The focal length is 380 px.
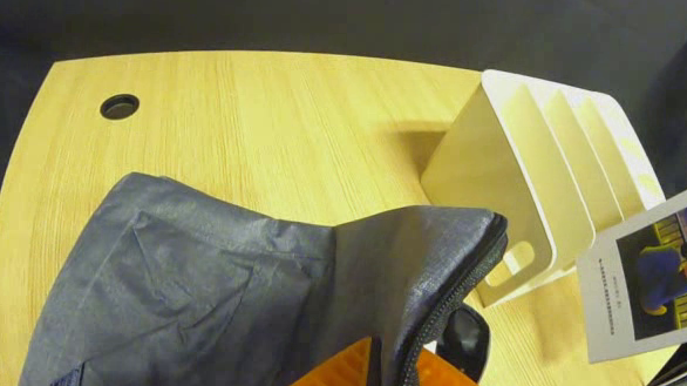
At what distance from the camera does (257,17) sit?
0.53 m

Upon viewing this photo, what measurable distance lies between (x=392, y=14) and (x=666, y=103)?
3.626 feet

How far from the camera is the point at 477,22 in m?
0.64

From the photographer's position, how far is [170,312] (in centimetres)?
28.7

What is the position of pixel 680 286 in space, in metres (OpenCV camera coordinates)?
(0.301, 0.096, 0.226)

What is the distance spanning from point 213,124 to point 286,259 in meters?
0.25

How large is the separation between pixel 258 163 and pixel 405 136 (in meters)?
0.24

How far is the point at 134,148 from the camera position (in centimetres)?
42.7

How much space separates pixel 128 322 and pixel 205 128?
30.7 centimetres

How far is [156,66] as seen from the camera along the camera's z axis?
532mm

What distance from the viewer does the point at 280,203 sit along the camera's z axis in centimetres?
43.5

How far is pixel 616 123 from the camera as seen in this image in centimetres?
47.0

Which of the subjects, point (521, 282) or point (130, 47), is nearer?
point (521, 282)

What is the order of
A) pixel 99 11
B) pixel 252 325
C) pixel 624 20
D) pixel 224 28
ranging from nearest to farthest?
pixel 252 325, pixel 99 11, pixel 224 28, pixel 624 20

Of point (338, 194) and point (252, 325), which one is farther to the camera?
point (338, 194)

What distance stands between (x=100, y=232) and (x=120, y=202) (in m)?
0.04

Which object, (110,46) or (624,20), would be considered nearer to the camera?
(110,46)

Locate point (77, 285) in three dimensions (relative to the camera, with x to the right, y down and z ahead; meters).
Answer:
(-0.239, 0.090, 0.264)

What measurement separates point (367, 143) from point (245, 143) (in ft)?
0.57

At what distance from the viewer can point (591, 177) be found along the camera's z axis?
42.8 centimetres

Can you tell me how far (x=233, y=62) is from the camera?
58.1cm

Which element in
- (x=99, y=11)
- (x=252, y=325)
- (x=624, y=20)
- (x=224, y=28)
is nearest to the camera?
(x=252, y=325)

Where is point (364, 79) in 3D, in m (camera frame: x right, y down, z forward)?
(0.034, -0.234, 0.650)
